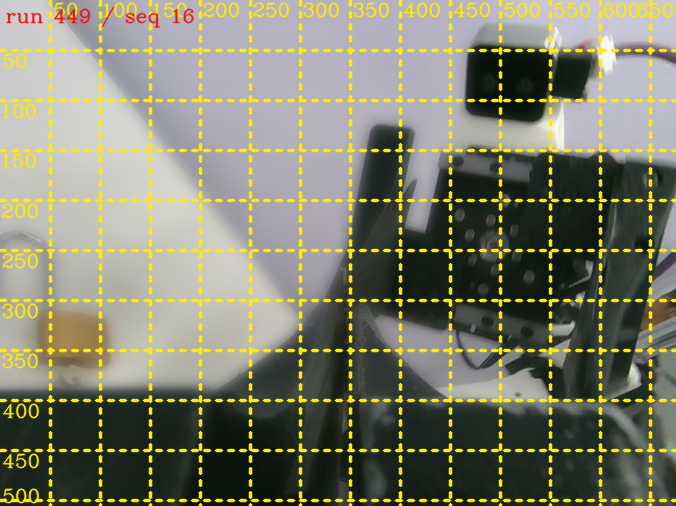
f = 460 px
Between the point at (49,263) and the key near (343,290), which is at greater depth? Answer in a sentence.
The point at (49,263) is further.
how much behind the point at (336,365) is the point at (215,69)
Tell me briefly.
Estimated 23.6 inches.
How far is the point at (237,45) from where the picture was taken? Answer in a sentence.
The point at (237,45) sits about 27.3 inches away.
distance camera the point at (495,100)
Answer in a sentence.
It's roughly 9.3 inches from the lens.
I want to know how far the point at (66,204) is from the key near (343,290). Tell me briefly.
Approximately 17.1 inches.
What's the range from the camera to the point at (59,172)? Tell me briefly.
Close to 20.0 inches.
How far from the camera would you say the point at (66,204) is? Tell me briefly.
Around 19.4 inches.
